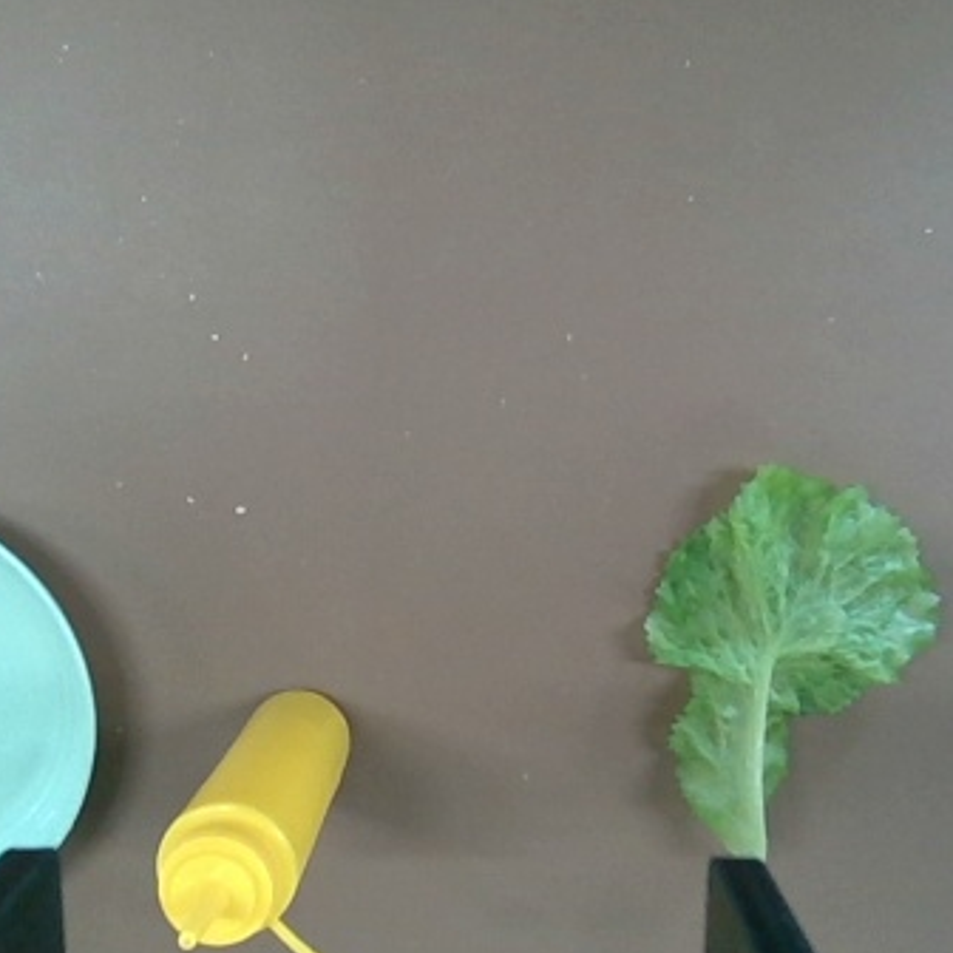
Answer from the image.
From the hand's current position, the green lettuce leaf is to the right.
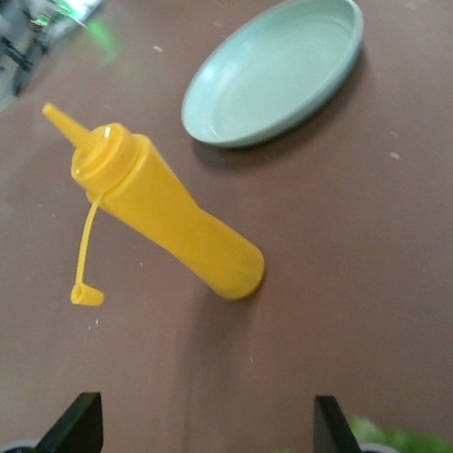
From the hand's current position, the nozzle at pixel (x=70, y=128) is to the left.
